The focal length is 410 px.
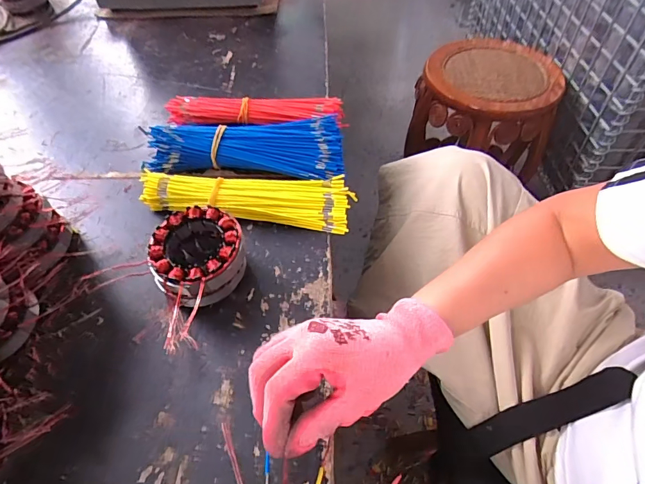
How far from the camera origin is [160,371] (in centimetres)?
37.5

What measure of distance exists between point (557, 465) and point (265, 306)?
30.4 centimetres

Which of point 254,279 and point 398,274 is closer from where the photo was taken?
point 254,279

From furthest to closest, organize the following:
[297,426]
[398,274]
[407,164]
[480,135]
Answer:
[480,135]
[407,164]
[398,274]
[297,426]

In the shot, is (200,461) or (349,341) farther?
(200,461)

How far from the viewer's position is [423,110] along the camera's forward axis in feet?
3.295

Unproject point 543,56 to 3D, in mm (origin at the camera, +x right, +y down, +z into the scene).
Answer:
(549, -460, 1016)

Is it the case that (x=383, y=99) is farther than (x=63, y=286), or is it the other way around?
(x=383, y=99)

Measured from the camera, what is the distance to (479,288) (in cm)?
33.7

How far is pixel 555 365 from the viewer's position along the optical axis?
431 mm

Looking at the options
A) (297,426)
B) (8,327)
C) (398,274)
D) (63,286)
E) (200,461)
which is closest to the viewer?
(297,426)

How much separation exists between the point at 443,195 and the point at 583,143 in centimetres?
61.4

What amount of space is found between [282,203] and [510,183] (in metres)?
0.286

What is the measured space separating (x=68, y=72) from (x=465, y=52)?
85.9cm

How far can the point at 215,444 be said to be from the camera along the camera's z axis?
1.098 ft

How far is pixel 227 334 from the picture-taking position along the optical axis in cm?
39.3

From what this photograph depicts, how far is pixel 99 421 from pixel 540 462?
0.404 metres

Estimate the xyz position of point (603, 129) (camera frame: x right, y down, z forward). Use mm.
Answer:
(584, -234, 850)

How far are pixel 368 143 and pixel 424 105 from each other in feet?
1.293

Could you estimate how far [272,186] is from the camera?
476mm

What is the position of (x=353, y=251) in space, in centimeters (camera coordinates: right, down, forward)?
(8.5, 2.5, 111.9)

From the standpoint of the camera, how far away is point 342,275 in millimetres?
1076

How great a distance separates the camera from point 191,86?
64.6 cm
